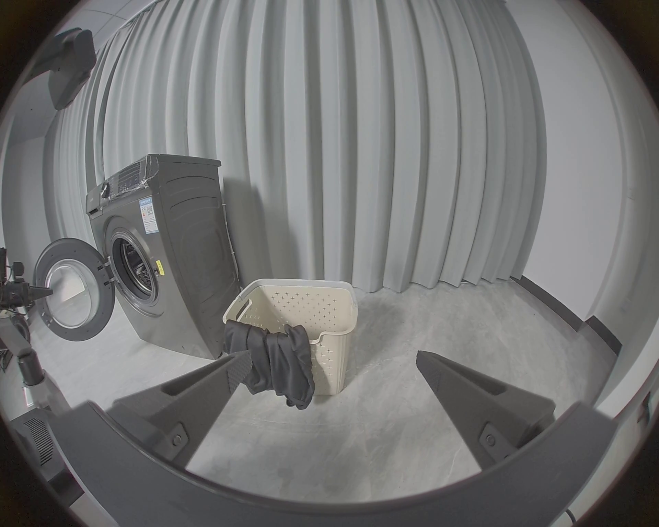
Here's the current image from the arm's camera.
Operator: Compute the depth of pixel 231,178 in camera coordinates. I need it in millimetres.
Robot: approx. 851 mm
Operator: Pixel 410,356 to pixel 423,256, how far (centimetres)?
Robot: approx. 66.9 cm
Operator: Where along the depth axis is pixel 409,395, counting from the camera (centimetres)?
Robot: approx. 53.3 cm
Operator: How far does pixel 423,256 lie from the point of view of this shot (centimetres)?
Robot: approx. 111.2 cm
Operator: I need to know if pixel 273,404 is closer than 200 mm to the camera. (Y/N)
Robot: N
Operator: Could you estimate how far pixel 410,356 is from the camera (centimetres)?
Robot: approx. 70.2 cm
